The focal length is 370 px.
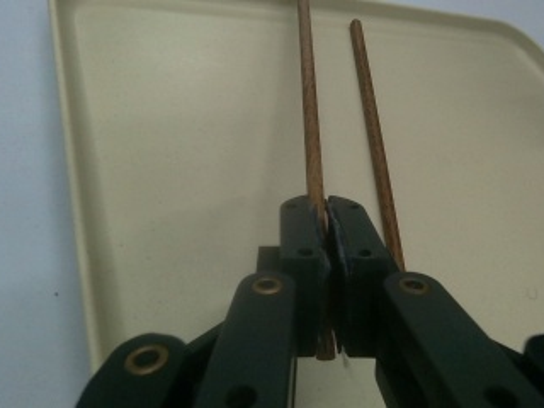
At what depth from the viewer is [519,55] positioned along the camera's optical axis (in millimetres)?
325

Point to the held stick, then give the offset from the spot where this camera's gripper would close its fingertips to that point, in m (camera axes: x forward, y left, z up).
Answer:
(311, 126), offset (0.048, -0.004, 0.041)

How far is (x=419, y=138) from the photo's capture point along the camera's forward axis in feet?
0.703

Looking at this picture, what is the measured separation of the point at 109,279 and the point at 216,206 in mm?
47

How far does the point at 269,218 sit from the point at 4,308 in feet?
0.303

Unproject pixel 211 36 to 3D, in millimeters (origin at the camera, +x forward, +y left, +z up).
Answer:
(202, 33, 91)

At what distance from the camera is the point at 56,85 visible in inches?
6.20

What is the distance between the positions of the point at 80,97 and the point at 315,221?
117mm

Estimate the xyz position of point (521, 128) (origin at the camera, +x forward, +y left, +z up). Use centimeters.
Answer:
(26.0, -18.1, 5.5)

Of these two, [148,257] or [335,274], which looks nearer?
[335,274]

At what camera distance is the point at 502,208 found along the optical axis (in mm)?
205

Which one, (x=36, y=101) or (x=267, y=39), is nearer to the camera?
(x=36, y=101)

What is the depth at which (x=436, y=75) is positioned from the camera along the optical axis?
0.259 meters

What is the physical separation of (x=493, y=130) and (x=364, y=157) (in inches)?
4.76

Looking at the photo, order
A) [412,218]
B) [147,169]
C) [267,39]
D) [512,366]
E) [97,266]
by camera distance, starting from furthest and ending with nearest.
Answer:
[267,39] > [412,218] > [147,169] > [97,266] > [512,366]

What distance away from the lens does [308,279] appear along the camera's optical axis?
7.7 cm

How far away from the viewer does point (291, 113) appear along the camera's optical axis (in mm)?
190

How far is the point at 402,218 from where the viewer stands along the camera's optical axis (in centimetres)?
17.7

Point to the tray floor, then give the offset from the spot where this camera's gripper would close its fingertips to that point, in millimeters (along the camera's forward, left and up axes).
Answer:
[177,170], offset (38, 51, 21)
